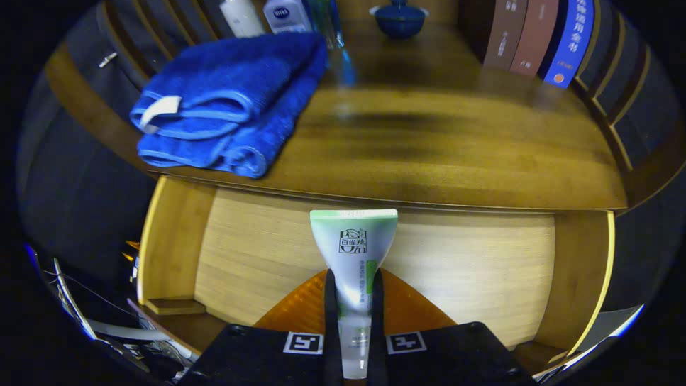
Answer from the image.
Give the 3D distance separating pixel [226, 64] and pixel [167, 253]. The vector from pixel [226, 64] to pixel [167, 253] has a length of 26.3cm.
Quick one: depth of pixel [167, 253]? The estimated depth of pixel [167, 253] from the camera is 22.6cm.
Can you estimate how far pixel [280, 84] is from pixel [279, 201]? From pixel [279, 201] to pixel [280, 84] it is 18.3cm.
